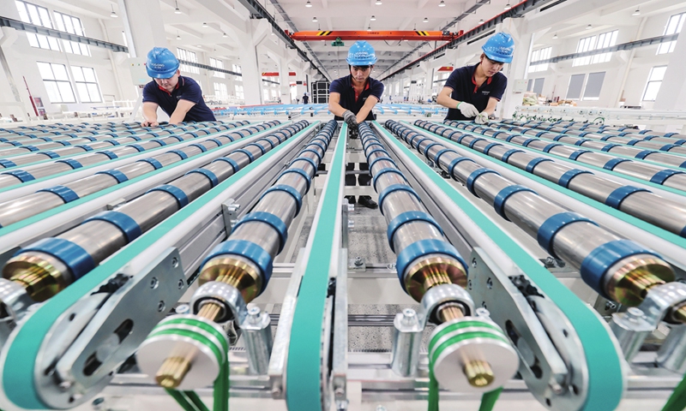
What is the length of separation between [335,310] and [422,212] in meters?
0.40

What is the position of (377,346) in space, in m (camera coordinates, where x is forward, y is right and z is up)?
(1.72, 0.21, -0.84)

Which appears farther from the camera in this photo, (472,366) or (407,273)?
(407,273)

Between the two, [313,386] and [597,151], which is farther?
[597,151]

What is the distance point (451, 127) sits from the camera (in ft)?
9.75

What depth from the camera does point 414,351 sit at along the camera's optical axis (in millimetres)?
472

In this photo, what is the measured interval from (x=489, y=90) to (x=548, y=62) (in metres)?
17.1

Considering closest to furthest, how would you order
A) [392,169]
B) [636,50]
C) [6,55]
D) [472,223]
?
[472,223] < [392,169] < [6,55] < [636,50]

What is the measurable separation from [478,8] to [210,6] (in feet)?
23.7

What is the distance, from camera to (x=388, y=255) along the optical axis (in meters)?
2.47

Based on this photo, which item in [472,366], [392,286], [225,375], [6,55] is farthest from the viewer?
[6,55]

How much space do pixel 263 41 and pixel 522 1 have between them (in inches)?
230

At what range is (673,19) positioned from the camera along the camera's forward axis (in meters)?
10.7

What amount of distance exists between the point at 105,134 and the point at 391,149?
8.25 feet

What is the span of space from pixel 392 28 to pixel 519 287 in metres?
13.7

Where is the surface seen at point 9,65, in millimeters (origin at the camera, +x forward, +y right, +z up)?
(7102, -8203, 3443)

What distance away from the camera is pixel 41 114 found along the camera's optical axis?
826cm

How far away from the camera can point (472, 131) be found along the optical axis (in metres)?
2.62

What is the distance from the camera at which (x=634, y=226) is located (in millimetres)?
722

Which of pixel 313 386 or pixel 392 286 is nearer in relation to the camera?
pixel 313 386

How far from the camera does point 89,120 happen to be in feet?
18.4

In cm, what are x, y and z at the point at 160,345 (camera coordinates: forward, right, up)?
(37, -23, -18)

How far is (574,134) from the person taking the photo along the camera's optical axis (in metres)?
2.50
